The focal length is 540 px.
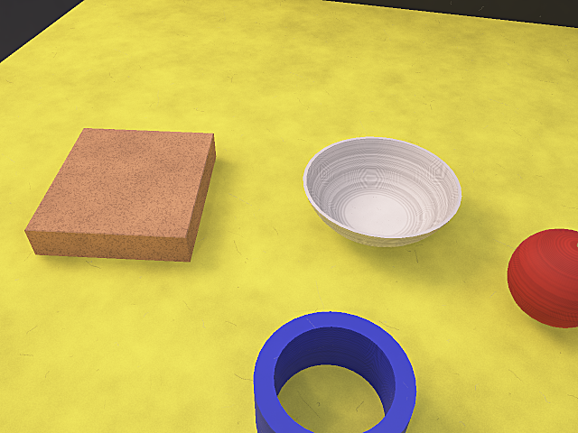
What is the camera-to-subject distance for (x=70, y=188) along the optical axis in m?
0.49

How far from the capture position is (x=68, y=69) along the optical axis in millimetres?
711

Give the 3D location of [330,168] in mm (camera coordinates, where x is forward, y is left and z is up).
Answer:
(524, -41, 47)

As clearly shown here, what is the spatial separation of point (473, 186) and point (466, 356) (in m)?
0.21

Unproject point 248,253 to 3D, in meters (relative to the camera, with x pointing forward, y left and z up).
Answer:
(0.476, 0.036, -0.032)

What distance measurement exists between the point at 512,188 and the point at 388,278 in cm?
18.6

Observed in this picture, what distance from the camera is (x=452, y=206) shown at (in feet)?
1.54

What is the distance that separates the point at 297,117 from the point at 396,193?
17.1 cm

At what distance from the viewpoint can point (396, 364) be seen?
34.3cm

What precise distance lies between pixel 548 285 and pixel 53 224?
0.39 m

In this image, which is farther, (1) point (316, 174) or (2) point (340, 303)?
(1) point (316, 174)

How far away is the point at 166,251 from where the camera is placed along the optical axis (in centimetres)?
45.8

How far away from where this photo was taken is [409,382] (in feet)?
1.09

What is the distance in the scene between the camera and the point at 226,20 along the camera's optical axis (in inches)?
32.73

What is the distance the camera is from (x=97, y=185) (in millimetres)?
492

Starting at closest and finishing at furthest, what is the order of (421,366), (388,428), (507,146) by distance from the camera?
1. (388,428)
2. (421,366)
3. (507,146)

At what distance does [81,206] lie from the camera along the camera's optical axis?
471mm

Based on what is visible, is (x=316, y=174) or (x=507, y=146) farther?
(x=507, y=146)

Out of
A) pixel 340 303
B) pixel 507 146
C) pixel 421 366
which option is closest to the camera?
pixel 421 366

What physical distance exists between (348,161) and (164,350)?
0.25 m

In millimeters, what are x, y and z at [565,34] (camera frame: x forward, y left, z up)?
(811, -418, 275)

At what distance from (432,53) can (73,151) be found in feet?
1.65
